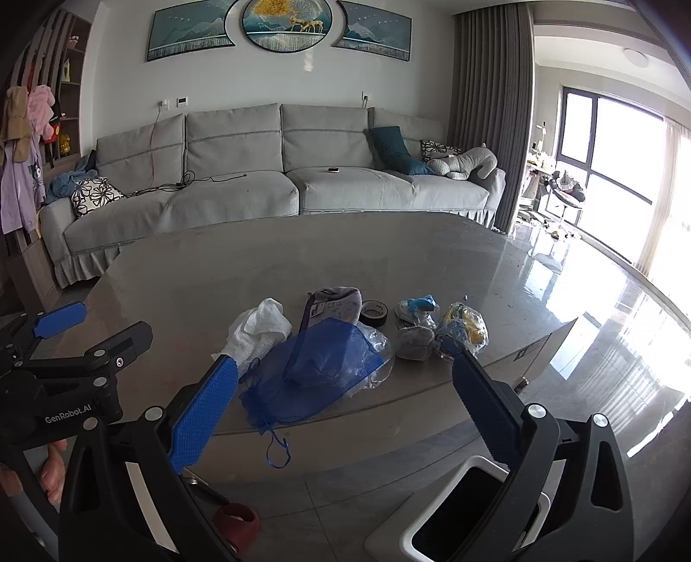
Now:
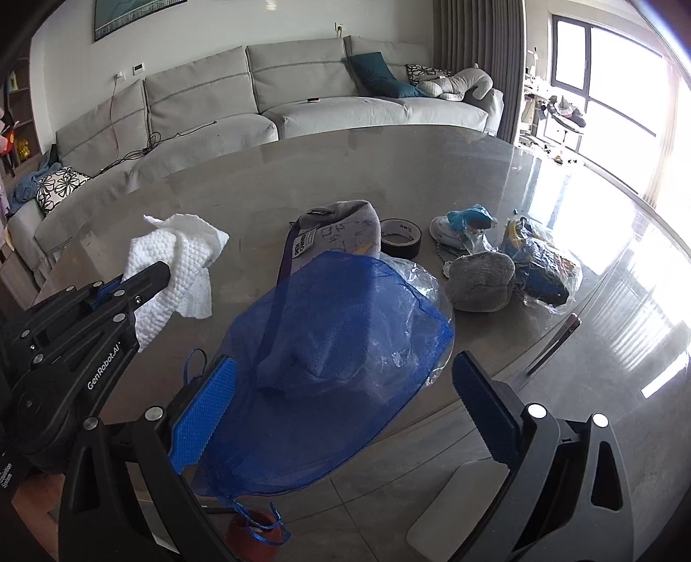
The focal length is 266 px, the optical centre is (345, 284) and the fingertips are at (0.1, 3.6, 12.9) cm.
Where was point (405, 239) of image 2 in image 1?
[378, 313]
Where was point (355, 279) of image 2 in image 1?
[342, 334]
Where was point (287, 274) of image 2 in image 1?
[305, 327]
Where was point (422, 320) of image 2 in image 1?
[371, 357]
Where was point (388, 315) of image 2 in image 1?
[354, 352]
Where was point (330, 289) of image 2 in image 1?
[329, 336]
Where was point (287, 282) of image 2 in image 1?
[305, 331]
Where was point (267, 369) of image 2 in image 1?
[294, 368]
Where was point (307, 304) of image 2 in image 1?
[315, 342]
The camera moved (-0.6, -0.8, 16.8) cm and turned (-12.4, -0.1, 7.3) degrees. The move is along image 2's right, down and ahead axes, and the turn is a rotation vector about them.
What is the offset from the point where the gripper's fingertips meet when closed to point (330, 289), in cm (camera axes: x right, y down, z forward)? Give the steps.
Match in image 1: (329, 336)
Lens distortion: small
Without the rotation = (329, 336) rotated by (12.4, 0.1, -7.3) degrees = (333, 279)
Disparity in y = 279 − 289 = -10 px
Pixels from centre = 279 − 284 = -5 px
Depth = (focal length × move down − pixels from centre × move ahead) ÷ disparity = (266 × (-0.8) − (-5) × 16.8) ÷ (-10) = (-212.8 − (-84)) ÷ (-10) = -128.8 ÷ (-10) = 12.9 cm
Right of the camera = (x − centre x) × depth ÷ focal length = (330 − 345) × 12.9 ÷ 266 = -0.7 cm
Down from the camera = (y − centre y) × depth ÷ focal length = (289 − 284) × 12.9 ÷ 266 = 0.2 cm
From the fingertips = (right, down, depth) − fingertips = (-0.7, 0.2, 12.9) − (0.1, 3.6, 12.9) = (-0.8, -3.4, 0.0) cm
Would closing now pinch that exact spot? no
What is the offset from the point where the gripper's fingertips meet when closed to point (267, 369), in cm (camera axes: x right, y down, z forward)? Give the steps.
Match in image 1: (294, 368)
Lens distortion: small
Without the rotation = (294, 368) rotated by (12.4, 0.1, -7.3) degrees = (304, 313)
Disparity in y = 313 − 369 = -56 px
Pixels from centre = 313 − 284 = 29 px
Depth = (focal length × move down − pixels from centre × move ahead) ÷ disparity = (266 × (-0.8) − 29 × 16.8) ÷ (-56) = (-212.8 − 487.2) ÷ (-56) = -700 ÷ (-56) = 12.5 cm
Right of the camera ≈ -3.9 cm
Down from the camera ≈ 4.3 cm
From the fingertips = (right, down, depth) − fingertips = (-3.9, 4.3, 12.5) − (0.1, 3.6, 12.9) = (-4.0, 0.7, -0.4) cm
Would closing now pinch that exact spot? maybe
